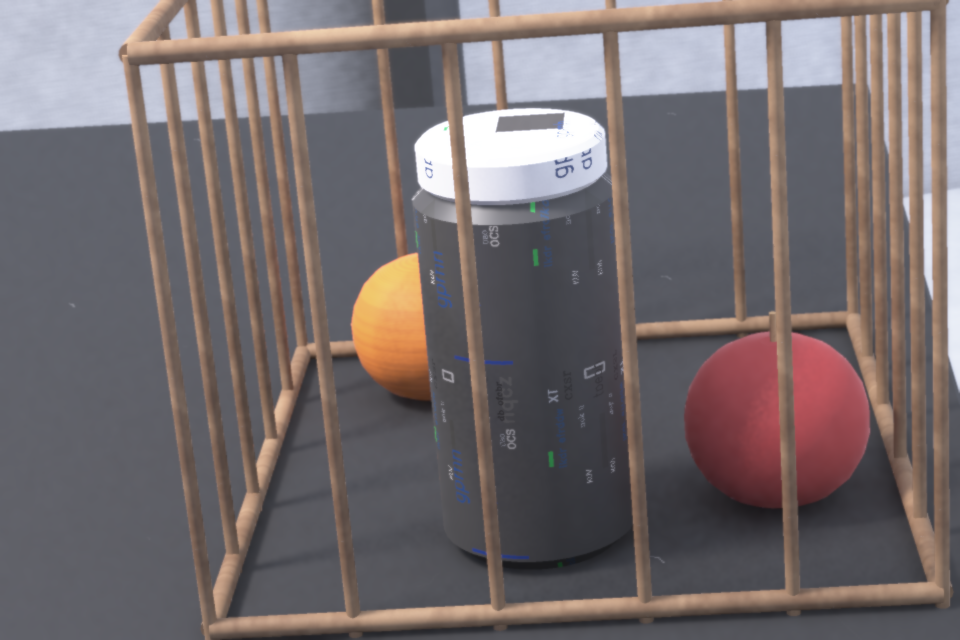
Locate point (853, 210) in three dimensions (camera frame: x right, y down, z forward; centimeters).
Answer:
(15.2, -4.5, 88.0)

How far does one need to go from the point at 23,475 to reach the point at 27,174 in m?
0.43

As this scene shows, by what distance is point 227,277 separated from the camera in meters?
0.75

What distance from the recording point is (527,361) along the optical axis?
0.69 m

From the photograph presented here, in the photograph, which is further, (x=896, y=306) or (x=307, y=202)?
(x=896, y=306)

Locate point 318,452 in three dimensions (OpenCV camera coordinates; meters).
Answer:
(-0.062, 0.051, 0.826)

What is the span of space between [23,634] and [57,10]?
114.39 inches

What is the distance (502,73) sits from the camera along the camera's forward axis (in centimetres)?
86.7

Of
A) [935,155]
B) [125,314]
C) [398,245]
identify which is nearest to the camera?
[935,155]

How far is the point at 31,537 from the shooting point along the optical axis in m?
0.78

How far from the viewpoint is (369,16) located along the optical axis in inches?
143.52

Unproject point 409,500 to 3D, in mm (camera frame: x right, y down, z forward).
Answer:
(-25, 65, 779)

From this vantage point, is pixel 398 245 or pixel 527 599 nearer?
pixel 527 599

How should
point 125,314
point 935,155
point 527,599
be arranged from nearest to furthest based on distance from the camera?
point 935,155 < point 527,599 < point 125,314

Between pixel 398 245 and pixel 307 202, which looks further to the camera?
pixel 398 245

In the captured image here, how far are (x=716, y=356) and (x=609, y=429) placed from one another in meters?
0.06

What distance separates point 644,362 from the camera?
0.88 m

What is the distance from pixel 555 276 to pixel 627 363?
4.5 centimetres

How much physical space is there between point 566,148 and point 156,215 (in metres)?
0.13

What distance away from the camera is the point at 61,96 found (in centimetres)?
354.4

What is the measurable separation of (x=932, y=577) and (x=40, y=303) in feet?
1.62

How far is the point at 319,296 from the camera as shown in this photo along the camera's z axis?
0.65m

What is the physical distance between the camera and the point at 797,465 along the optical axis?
0.72 meters
